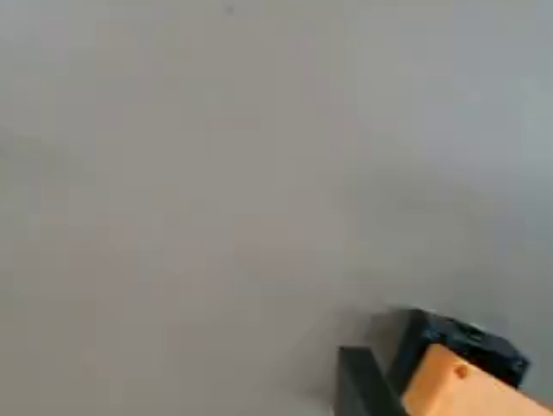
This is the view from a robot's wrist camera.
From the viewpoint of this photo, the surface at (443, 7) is 0.439 metres away.
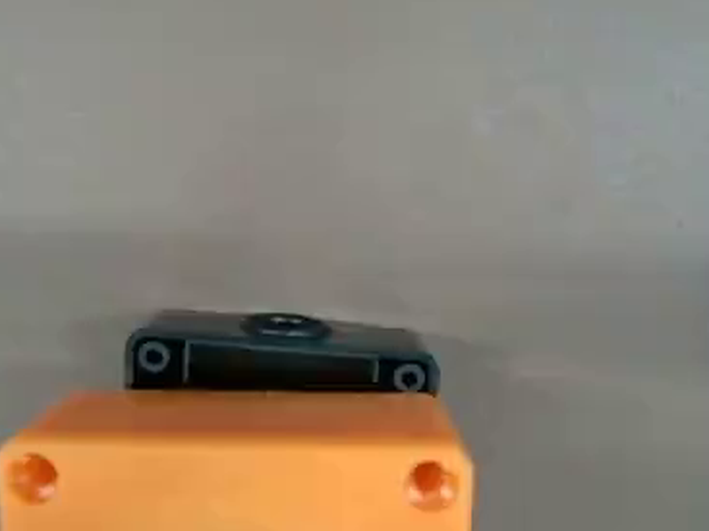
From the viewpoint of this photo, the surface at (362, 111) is 0.190 metres away.
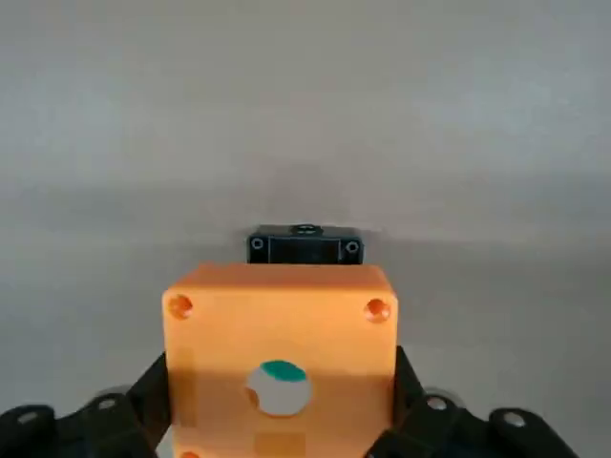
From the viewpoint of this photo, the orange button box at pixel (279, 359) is 0.120 metres away.
